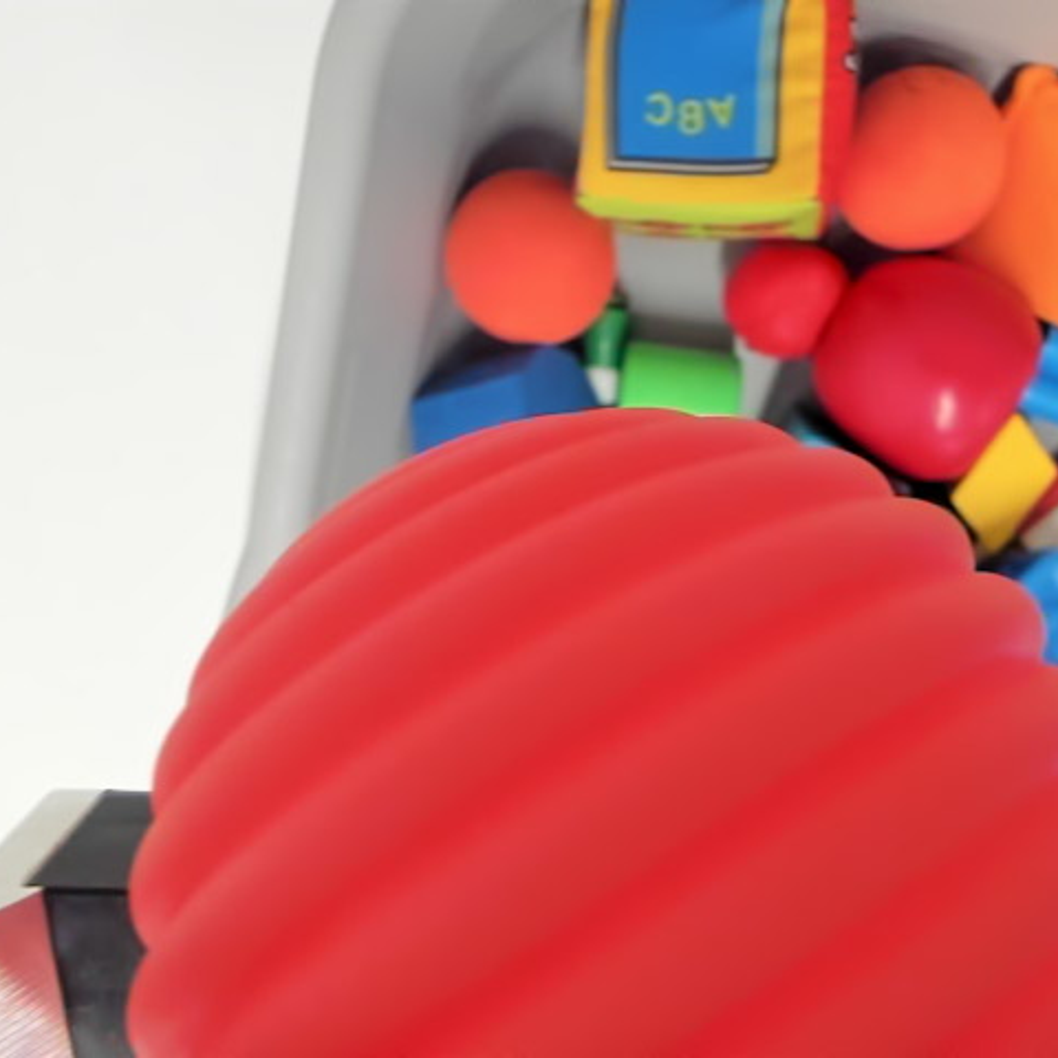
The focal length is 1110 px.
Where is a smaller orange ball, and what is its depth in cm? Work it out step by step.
Pixel: (532, 263)
Endpoints: (463, 199), (591, 321)
Apparent size = √((591 − 463)² + (321 − 199)²) = 177 px
Physical size ≈ 6.0 cm
Distance from the camera = focal length × physical size / apparent size = 1110 × 6.0 / 177 = 37.6 cm
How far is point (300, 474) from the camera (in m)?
0.344
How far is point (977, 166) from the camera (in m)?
0.376
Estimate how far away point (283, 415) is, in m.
0.337
